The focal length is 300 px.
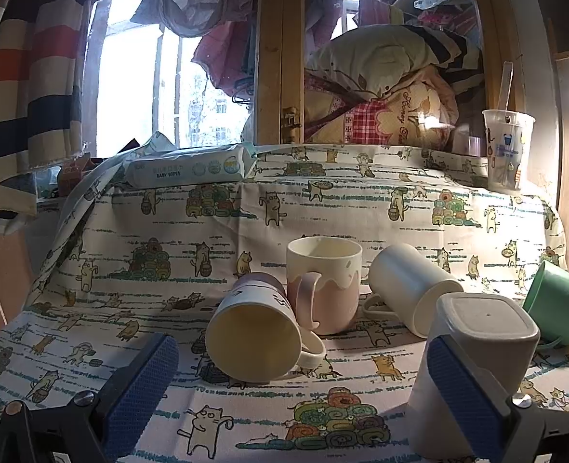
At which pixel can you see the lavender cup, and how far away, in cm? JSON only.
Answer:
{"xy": [254, 335], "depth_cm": 22.6}

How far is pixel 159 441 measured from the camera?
0.526 ft

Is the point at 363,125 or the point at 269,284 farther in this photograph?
the point at 363,125

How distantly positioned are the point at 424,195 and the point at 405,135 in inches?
8.84

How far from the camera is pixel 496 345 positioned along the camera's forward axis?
116 millimetres

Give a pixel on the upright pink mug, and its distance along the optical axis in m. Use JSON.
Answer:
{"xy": [324, 292], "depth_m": 0.285}

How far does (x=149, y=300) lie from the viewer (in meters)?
0.387

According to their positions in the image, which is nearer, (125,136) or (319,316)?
(319,316)

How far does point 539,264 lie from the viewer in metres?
0.447

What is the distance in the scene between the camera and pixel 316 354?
242 millimetres

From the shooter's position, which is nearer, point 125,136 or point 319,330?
point 319,330

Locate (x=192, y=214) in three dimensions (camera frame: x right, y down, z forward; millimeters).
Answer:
(-140, -26, 438)

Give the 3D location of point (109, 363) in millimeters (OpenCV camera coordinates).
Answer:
(-181, 130, 242)

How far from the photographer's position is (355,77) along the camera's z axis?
0.582 metres

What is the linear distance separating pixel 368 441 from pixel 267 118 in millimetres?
555

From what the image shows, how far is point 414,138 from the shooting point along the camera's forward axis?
597mm

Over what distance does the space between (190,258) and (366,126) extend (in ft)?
1.458

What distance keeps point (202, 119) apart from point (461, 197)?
1544mm

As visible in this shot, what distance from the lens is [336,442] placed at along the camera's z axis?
0.166 m
